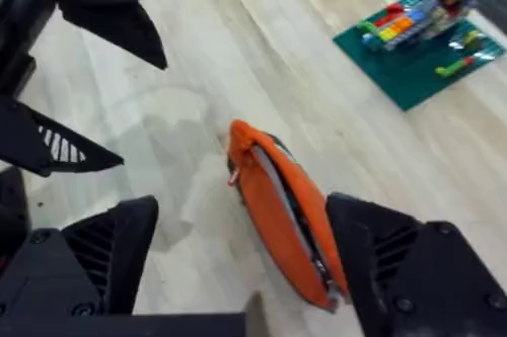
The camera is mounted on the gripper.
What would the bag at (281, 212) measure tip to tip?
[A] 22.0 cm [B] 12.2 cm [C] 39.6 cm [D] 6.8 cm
[A] 22.0 cm

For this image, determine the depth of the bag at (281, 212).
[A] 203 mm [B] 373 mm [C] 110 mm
[B] 373 mm

